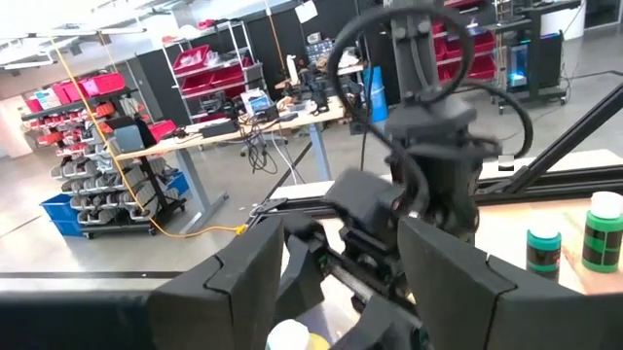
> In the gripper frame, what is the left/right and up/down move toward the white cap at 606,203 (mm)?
329 mm right; 96 mm down
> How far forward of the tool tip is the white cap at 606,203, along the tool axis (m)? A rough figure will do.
around 0.24 m
